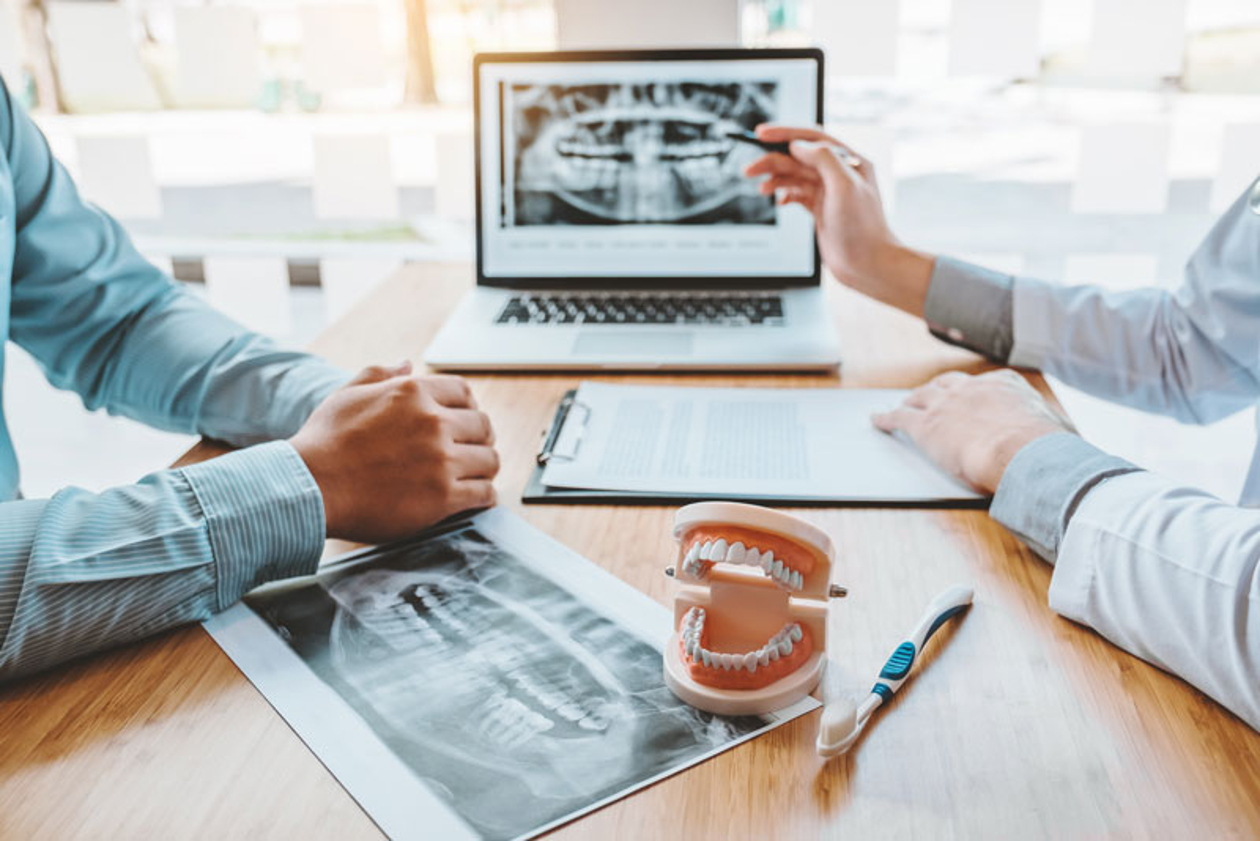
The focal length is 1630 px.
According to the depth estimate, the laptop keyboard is 148 centimetres from the camera.
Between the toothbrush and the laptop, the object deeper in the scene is the laptop.
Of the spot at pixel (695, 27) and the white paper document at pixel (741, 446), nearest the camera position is the white paper document at pixel (741, 446).
